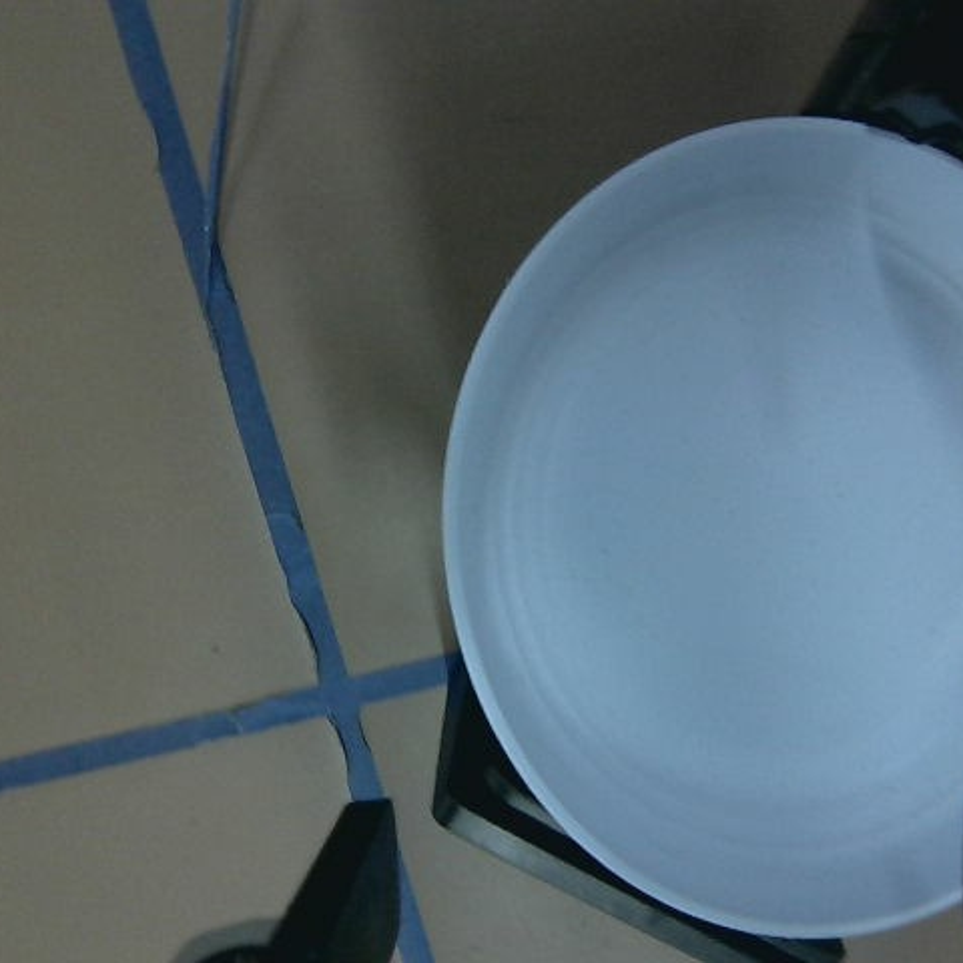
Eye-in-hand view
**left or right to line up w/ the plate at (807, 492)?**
right

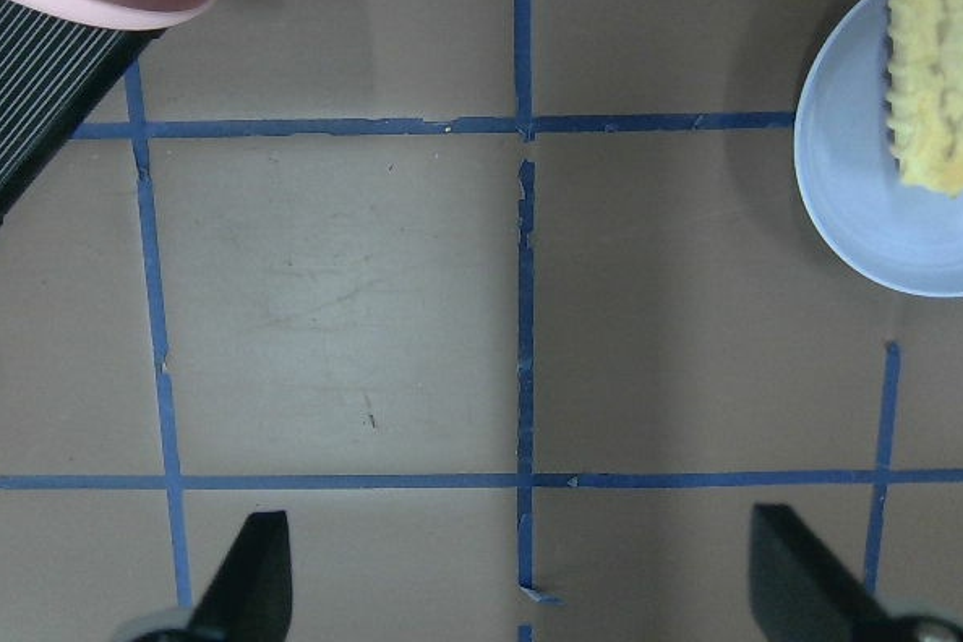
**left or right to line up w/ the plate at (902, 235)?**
right

